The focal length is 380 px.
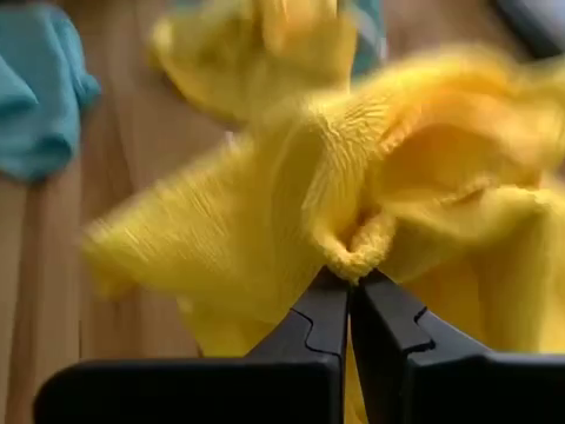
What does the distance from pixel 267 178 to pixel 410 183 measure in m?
0.046

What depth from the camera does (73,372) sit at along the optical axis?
0.036 meters

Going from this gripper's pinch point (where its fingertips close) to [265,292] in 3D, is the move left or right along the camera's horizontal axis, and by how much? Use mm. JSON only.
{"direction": "left", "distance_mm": 25}

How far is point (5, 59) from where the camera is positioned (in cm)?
34.5

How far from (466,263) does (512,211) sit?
0.024 metres

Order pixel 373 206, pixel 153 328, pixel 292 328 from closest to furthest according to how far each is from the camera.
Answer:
pixel 292 328, pixel 373 206, pixel 153 328

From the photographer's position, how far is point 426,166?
0.393ft

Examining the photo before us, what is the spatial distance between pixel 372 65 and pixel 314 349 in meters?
0.269

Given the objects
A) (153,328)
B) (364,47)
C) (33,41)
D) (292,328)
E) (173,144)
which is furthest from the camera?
(33,41)

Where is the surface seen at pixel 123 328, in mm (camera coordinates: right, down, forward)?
(-99, 73, 248)

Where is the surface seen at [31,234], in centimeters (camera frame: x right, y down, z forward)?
(-18.1, 1.7, 29.1)

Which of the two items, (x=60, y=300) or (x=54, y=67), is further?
(x=54, y=67)

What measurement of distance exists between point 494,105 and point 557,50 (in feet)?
0.684

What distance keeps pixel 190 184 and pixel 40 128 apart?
0.241 meters

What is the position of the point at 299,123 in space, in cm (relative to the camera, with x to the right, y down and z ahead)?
(0.5, -2.5, 10.9)

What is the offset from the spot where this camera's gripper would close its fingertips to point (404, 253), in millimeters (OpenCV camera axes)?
(18, -6, 8)

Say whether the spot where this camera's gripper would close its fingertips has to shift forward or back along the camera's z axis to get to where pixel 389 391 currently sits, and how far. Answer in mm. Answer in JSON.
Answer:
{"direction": "back", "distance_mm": 40}

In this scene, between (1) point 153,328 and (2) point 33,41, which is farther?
(2) point 33,41

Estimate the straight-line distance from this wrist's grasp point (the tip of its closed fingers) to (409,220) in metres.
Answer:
0.025

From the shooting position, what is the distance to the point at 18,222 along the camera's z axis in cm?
29.9

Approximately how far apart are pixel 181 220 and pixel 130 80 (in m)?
0.263

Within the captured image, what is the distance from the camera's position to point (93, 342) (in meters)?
0.248

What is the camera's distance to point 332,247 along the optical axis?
0.098m

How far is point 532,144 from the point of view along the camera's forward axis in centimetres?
12.6

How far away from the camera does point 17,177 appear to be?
0.318 metres

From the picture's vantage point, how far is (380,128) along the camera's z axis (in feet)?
0.347

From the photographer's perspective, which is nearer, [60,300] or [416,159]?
[416,159]
